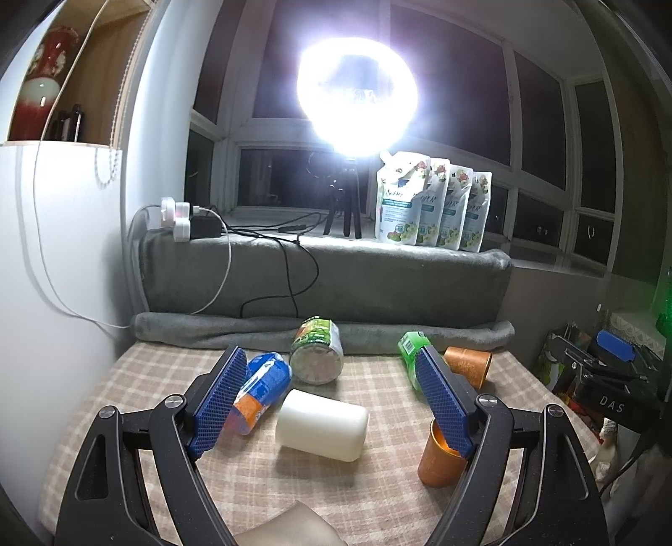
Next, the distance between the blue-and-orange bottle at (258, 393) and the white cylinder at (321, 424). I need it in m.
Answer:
0.093
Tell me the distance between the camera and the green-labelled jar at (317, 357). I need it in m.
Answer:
0.368
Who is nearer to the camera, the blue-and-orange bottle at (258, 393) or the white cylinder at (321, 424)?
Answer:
white cylinder
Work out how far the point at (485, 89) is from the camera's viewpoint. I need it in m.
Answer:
1.013
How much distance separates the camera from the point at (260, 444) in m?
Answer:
0.264
